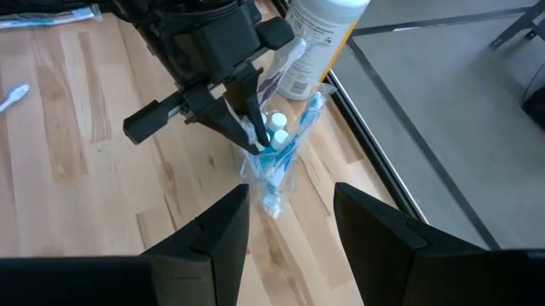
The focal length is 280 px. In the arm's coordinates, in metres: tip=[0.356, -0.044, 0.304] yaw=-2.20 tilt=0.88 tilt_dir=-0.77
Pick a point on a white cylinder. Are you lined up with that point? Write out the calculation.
White cylinder: at (326, 16)
Spot straight below the gripper: (238, 273)
Error right in the picture ≈ 0.088 m
Error up in the picture ≈ 0.311 m
Picture right, in the arm's axes = (cos(yaw), sin(yaw)) = (cos(-2.20), sin(-2.20)) = (-0.589, -0.808)
Picture up, in the arm's axes = (-sin(yaw), cos(yaw)) = (0.808, -0.589)
Move = error right · picture right + error up · picture up = 0.088 · (-0.589, -0.808) + 0.311 · (0.808, -0.589) = (0.199, -0.254) m
New position = tip + move = (0.356, -0.044) + (0.199, -0.254) = (0.555, -0.298) m
Distance to move = √(0.199² + (-0.254)²) = 0.323 m
Lined up (within 0.02 m)? 0.323 ≥ 0.02, so no
